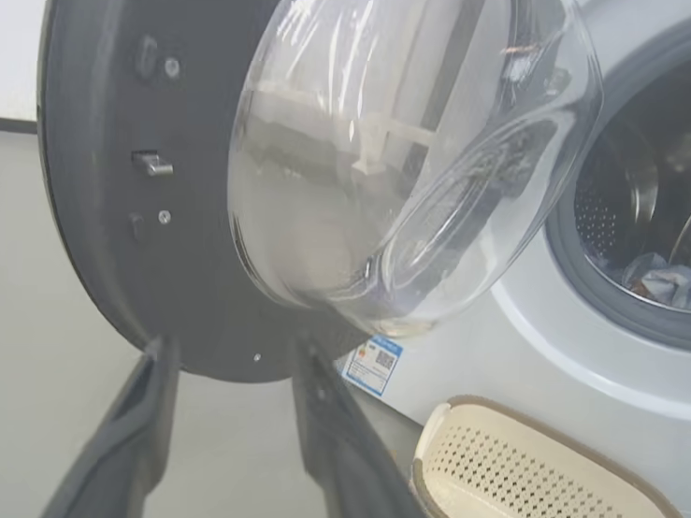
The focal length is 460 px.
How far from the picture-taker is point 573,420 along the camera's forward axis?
0.623 meters

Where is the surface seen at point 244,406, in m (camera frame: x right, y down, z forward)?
(-0.144, 0.216, 0.649)

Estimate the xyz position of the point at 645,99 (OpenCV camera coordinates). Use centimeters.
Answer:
(28.8, -15.5, 50.4)

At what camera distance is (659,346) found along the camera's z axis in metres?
0.574

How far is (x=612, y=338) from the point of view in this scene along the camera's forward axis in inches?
23.34

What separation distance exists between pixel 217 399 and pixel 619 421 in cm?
50.2

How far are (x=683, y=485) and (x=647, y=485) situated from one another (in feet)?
0.117

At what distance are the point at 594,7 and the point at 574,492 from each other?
556 mm

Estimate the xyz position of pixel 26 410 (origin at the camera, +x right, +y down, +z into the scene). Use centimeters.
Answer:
(-41.2, 20.0, 52.2)

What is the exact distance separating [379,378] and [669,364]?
1.162ft

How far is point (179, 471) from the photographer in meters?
0.529

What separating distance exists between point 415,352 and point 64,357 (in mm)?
520

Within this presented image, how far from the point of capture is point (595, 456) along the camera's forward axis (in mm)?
616

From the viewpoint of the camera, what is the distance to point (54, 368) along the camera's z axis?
58.8 centimetres

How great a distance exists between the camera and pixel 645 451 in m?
0.594

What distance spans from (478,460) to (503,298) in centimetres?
23.0

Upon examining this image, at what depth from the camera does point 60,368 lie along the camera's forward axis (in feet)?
1.939

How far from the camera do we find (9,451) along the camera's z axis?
47.0cm
